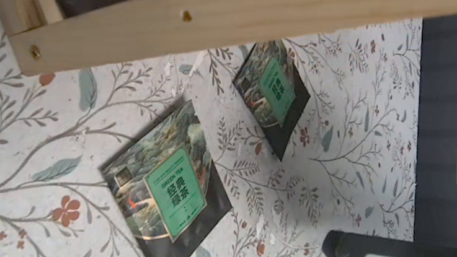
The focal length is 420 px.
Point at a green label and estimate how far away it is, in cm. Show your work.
Location: (170, 181)
Endpoints: (163, 161), (191, 222)
Span in pixels = sqrt((191 - 163)^2 + (222 - 161)^2) = 67 px
True span: about 4.7 cm
Distance = focal length * true span / span in pixels = 420 * 4.7 / 67 = 29.5 cm
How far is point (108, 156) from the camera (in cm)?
24.2
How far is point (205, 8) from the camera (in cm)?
11.9
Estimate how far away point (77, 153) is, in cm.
22.7
